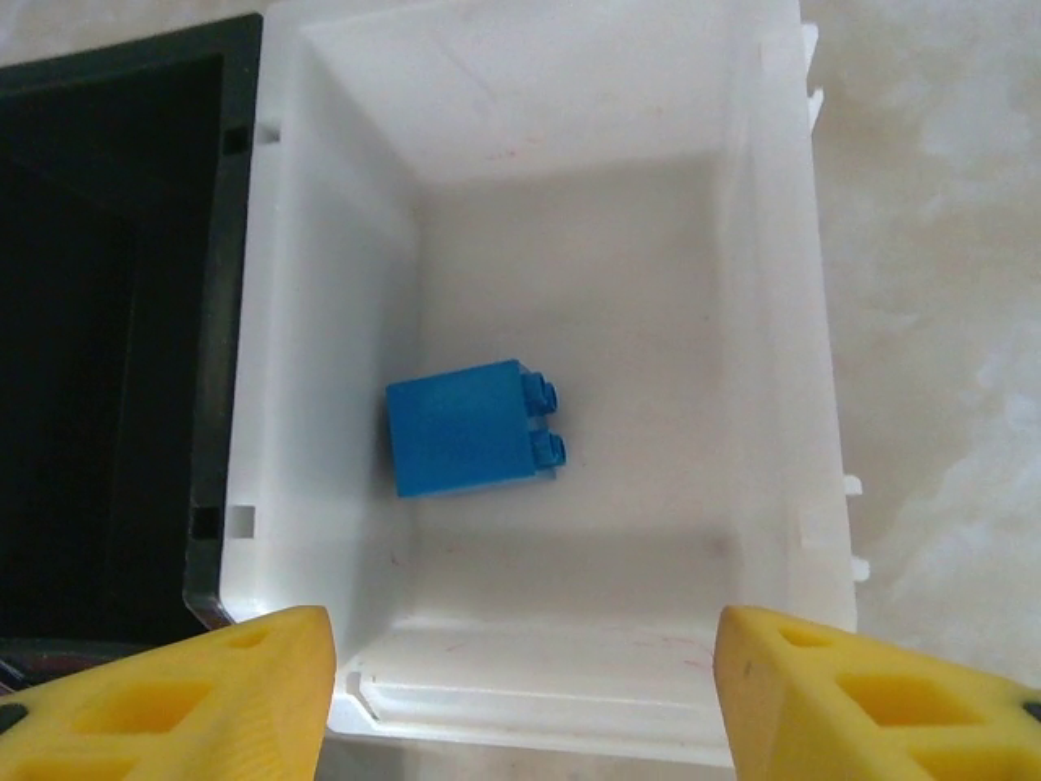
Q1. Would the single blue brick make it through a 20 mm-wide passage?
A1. no

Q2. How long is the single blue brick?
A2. 51 mm

